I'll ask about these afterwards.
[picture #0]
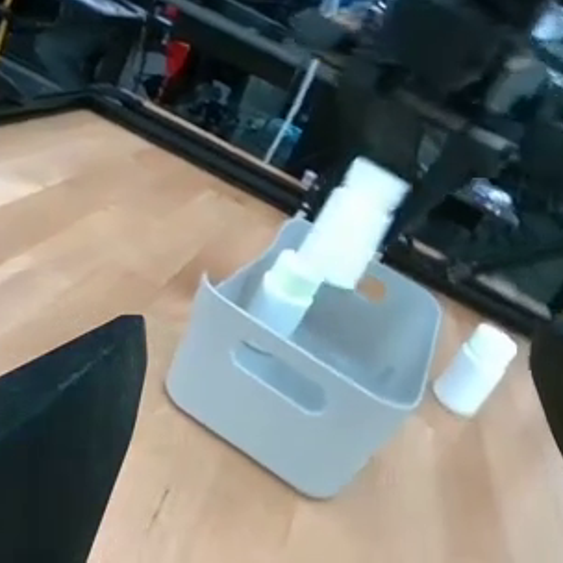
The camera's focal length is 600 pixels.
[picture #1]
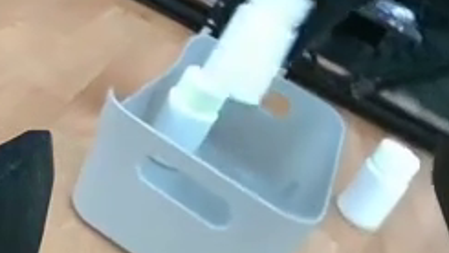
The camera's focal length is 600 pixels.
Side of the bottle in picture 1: right.
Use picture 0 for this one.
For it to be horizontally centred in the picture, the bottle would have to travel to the left.
